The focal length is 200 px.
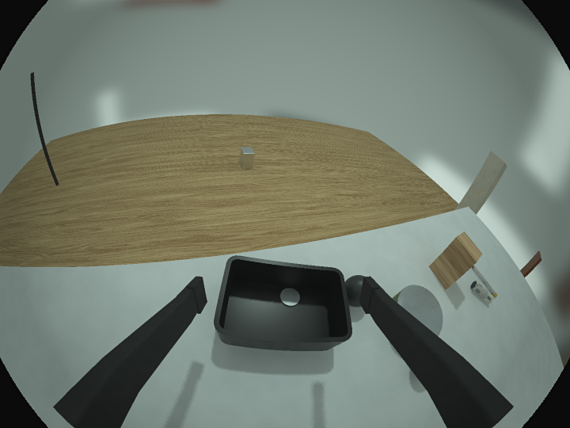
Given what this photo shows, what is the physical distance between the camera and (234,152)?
2492 mm

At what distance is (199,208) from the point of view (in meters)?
1.597

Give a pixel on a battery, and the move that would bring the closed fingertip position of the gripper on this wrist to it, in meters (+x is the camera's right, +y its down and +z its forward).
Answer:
[481,292], offset (0.406, 0.108, 0.117)

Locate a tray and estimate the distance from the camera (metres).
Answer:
[275, 317], 0.192 metres

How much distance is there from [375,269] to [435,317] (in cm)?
11.9

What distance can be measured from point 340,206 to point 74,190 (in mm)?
3104

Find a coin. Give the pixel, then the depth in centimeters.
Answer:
(290,296), 21.2 centimeters

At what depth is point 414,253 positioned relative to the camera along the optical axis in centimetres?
31.5

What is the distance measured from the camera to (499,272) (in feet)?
1.054

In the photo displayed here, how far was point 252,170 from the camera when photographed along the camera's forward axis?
2233mm

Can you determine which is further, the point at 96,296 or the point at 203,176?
the point at 203,176

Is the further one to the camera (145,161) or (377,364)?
(145,161)

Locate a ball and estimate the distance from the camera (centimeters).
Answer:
(354,289), 20.0 centimeters

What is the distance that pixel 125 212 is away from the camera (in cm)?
135.4

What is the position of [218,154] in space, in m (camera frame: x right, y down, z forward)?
(-0.854, -0.772, 2.387)

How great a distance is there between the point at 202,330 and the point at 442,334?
1.076 feet

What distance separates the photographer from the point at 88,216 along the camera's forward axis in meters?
1.189

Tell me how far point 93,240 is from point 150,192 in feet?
2.423

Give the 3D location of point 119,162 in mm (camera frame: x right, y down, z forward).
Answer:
(-2141, -672, 1885)

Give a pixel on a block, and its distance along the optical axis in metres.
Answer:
(455,260), 0.242 metres

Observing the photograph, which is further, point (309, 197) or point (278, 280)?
point (309, 197)

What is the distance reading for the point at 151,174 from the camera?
1.814 metres

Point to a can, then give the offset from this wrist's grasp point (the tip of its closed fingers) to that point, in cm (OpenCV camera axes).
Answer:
(421, 306), offset (17.4, 6.4, 6.7)
